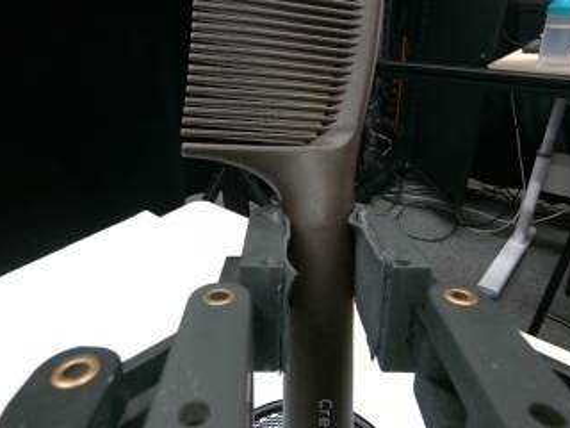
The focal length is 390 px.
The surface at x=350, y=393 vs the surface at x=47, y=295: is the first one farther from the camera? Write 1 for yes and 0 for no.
0
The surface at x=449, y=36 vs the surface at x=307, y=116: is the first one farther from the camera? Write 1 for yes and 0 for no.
1
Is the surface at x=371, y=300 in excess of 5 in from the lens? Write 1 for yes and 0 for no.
0
